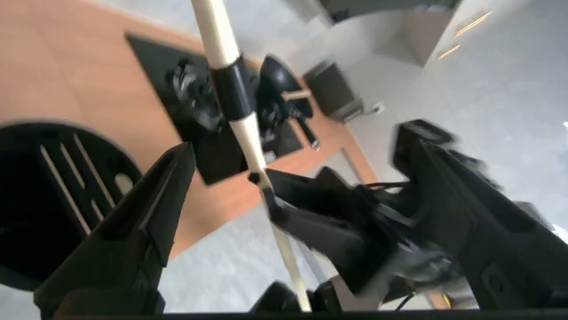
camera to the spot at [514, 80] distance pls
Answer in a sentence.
Along the camera's viewing axis, the spot at [514, 80] is 162 centimetres out.

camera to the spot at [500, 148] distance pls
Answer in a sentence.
Along the camera's viewing axis, the spot at [500, 148] is 169 centimetres out.

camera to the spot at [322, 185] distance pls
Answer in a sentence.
Along the camera's viewing axis, the spot at [322, 185] is 24 centimetres out.

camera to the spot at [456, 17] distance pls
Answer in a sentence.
Along the camera's viewing axis, the spot at [456, 17] is 100 centimetres out.

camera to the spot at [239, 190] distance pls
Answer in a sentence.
Along the camera's viewing axis, the spot at [239, 190] is 76 centimetres out.

